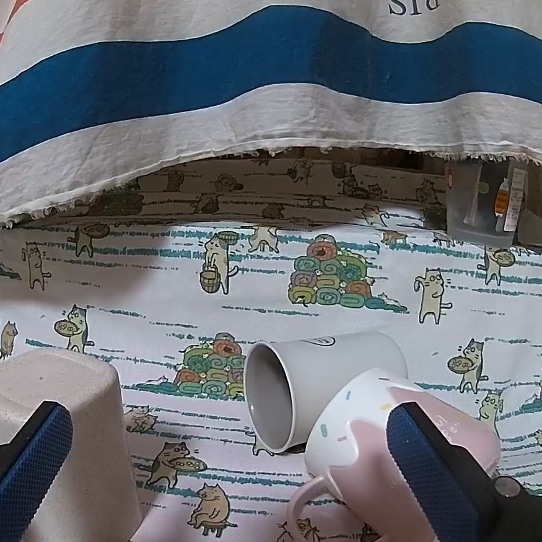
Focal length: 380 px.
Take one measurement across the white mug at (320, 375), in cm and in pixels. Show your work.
Actual size ≈ 13.0 cm
Endpoints: (247, 407), (395, 343)
Size in pixels = √((395 - 247)² + (407 - 343)²) = 161 px
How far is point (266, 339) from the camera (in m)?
0.34
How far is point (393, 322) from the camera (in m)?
0.32
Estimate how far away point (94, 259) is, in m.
0.35
